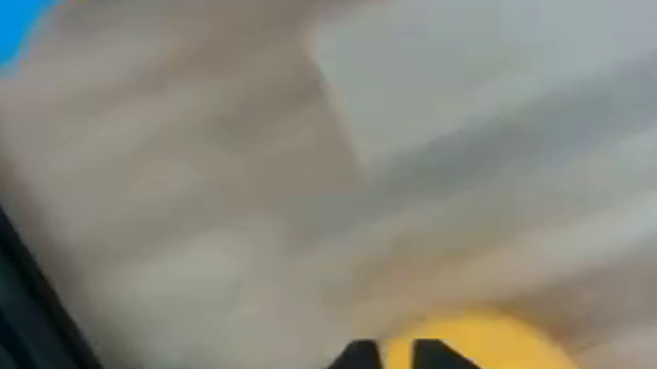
(1) What distance is there between the surface at (26, 96) and the surface at (479, 281) (meters)? No need to be exact.
Solution: 0.15
(2) How far apart, point to point, are the surface at (495, 288) and the surface at (73, 96) (meters)? No need to be exact.
Solution: 0.14
(3) distance from camera to the surface at (347, 281) (meters)? No need to be exact.
Solution: 0.24
